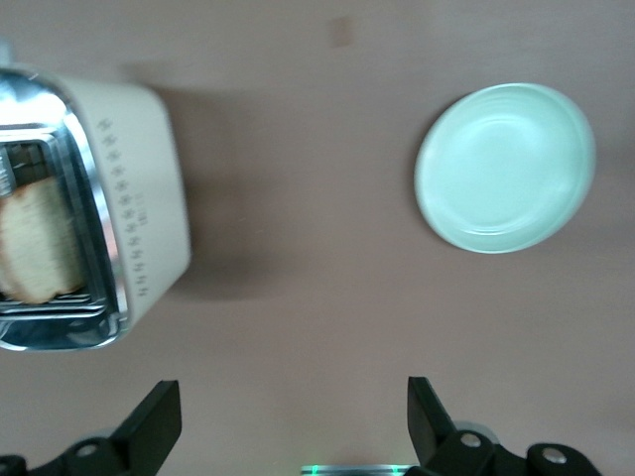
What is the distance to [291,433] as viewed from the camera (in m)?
0.62

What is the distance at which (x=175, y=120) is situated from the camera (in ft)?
1.53

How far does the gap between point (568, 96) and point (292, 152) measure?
0.33 meters

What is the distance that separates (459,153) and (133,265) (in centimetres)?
38.0

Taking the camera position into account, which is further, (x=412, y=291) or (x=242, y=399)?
(x=242, y=399)

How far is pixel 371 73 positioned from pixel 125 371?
55.5 cm

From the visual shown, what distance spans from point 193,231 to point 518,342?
1.579ft

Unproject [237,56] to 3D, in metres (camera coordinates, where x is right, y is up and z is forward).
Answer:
(-0.096, 0.215, 0.441)

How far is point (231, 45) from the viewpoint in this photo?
43.7 centimetres

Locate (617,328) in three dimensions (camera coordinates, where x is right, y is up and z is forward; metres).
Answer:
(0.418, -0.122, 0.536)

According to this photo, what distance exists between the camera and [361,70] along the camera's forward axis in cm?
44.1

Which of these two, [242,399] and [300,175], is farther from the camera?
[242,399]

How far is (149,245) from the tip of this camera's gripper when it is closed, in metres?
0.28

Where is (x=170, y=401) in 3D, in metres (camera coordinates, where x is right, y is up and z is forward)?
(-0.055, -0.058, 0.140)

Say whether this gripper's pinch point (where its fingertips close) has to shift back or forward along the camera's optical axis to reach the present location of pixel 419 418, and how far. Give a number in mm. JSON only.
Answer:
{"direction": "back", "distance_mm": 33}

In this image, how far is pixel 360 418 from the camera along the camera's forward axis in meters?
0.60

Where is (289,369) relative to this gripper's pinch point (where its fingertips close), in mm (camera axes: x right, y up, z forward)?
(-37, -129, 413)

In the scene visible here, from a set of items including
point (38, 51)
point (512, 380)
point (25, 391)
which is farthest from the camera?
point (25, 391)

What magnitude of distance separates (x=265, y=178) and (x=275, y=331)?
0.731ft

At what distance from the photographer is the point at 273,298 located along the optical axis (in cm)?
54.0

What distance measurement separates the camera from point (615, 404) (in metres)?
0.58

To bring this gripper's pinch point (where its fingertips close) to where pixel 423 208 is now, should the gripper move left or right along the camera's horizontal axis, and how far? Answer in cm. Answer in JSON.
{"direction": "right", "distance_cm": 13.6}

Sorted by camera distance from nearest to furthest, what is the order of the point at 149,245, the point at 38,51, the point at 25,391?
1. the point at 149,245
2. the point at 38,51
3. the point at 25,391

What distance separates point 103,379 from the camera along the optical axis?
0.60 m

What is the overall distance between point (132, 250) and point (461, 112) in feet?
1.25

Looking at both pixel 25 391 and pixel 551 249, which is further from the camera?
pixel 25 391

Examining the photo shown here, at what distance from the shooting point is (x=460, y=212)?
48.3 centimetres
